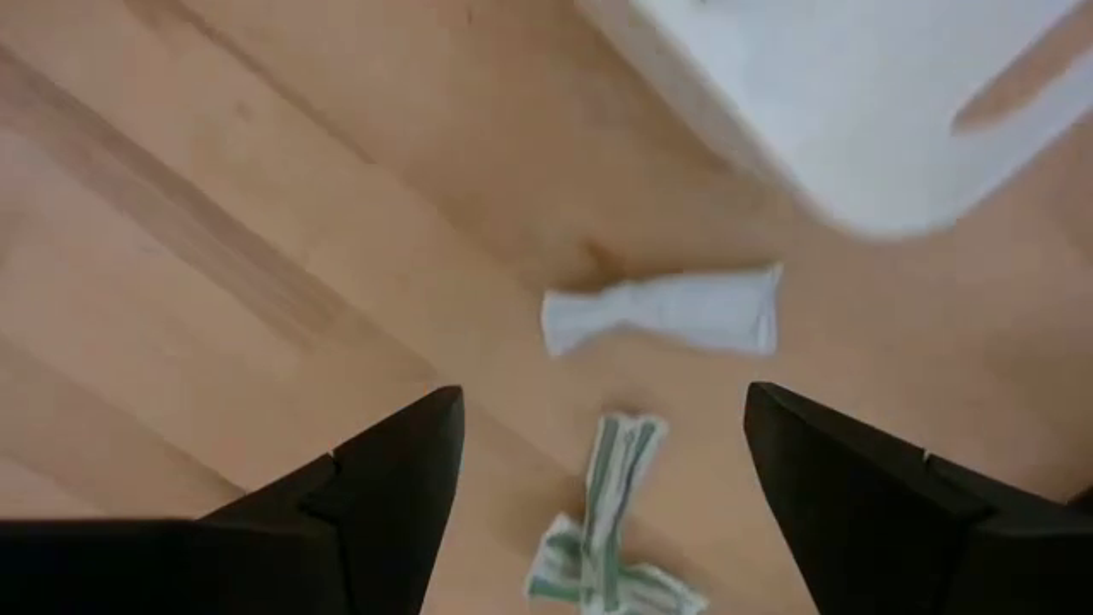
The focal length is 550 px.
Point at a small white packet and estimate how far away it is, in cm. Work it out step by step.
Position in the image: (663, 315)
Opposite edges: (542, 310), (776, 310)
Apparent span = 776 - 542 = 234 px
Physical span ≈ 8.5 cm
Depth = focal length * physical span / apparent span = 550 * 8.5 / 234 = 20.0 cm
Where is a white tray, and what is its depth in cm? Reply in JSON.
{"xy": [839, 103], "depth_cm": 17.8}
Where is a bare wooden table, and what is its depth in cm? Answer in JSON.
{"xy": [224, 257], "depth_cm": 18.9}
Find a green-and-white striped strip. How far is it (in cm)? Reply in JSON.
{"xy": [610, 523], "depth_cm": 21.7}
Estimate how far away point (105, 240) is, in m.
0.186
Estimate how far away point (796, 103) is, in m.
0.179
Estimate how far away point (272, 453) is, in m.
0.211
